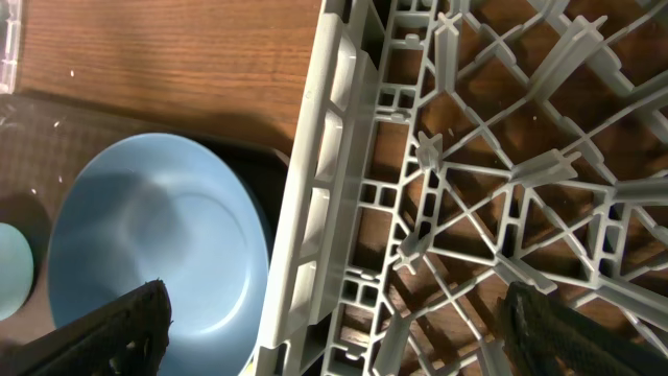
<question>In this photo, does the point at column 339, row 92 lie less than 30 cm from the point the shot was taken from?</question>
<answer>yes</answer>
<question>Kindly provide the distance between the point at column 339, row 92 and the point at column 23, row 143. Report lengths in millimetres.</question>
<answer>385 mm</answer>
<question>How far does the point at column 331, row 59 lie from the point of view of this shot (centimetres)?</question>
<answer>16 cm</answer>
